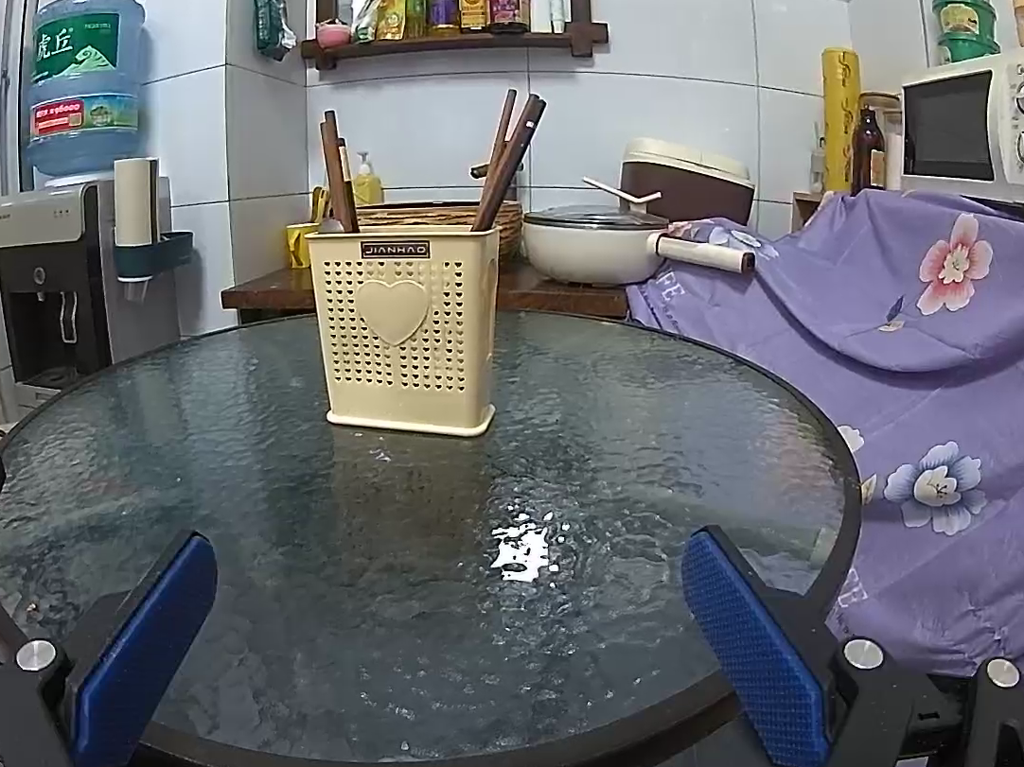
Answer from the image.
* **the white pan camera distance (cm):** 97.5
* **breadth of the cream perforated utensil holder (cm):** 13.4
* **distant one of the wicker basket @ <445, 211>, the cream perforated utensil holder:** wicker basket
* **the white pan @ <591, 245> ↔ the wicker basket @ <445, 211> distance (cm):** 27.1
